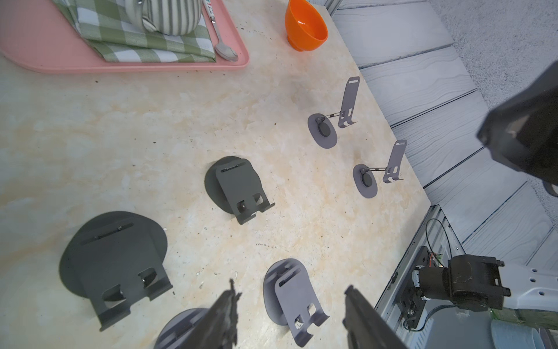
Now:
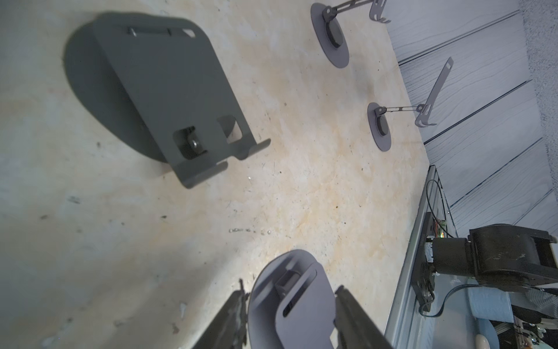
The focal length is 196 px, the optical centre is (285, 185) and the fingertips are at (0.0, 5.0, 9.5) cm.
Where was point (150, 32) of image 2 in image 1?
[230, 166]
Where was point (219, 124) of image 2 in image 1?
[253, 197]
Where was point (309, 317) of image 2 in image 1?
[294, 291]
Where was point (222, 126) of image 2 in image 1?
[254, 198]
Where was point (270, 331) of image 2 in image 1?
[272, 292]
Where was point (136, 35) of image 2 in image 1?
[226, 171]
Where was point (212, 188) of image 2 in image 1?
[249, 225]
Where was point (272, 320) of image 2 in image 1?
[273, 287]
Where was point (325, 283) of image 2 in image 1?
[306, 278]
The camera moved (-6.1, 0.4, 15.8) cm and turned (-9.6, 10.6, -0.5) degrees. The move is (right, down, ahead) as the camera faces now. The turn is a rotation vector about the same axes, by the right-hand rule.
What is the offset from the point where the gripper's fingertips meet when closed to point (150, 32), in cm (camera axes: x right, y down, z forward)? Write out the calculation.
In image 1: (230, 166)
Lens distortion: small
With the camera's turn undone = (230, 166) rotated by (9.6, -10.6, 0.5) degrees = (186, 128)
Disparity in y = 128 - 32 = 96 px
Pixels from centre = 128 - 185 = -57 px
Depth = (focal length * move down - pixels from centre * move ahead) / disparity = (196 * 0.4 - (-57) * 15.8) / 96 = (78.4 - (-900.6)) / 96 = 979 / 96 = 10.2 cm
Right of the camera ~ -7.1 cm
Down from the camera ~ -7.5 cm
Offset = (right, down, depth) - fingertips = (-7.1, -7.5, 10.2) - (0.0, 5.0, 9.5) = (-7.1, -12.5, 0.7) cm
Between the fingers? no
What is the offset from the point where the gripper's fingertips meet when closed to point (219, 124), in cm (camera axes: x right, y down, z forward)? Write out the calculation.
In image 1: (253, 197)
Lens distortion: small, but non-square pixels can throw off triangulation
Estimated depth ~ 12.1 cm
Right of the camera ~ -4.1 cm
Down from the camera ~ -3.5 cm
Offset = (right, down, depth) - fingertips = (-4.1, -3.5, 12.1) - (0.0, 5.0, 9.5) = (-4.1, -8.5, 2.6) cm
Between the fingers? no
